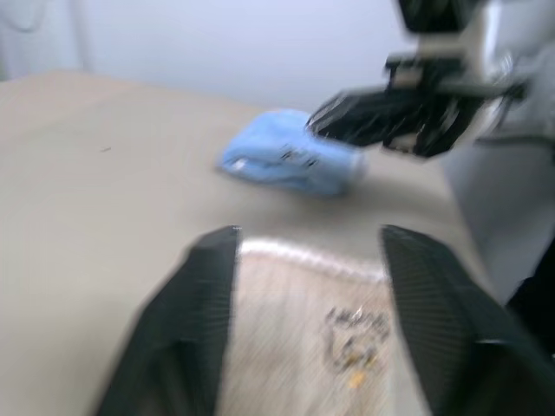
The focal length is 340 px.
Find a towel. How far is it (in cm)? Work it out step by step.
Position in the image: (274, 152)
Endpoints: (235, 137), (364, 165)
Size in the image = √((364 − 235)² + (165 − 137)²) = 132 px
True size ≈ 15.6 cm
Distance = focal length × true size ÷ size in the image = 340 × 15.6 ÷ 132 = 40.2 cm
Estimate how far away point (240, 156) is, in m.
0.40
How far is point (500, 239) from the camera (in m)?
0.87
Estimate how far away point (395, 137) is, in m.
0.21
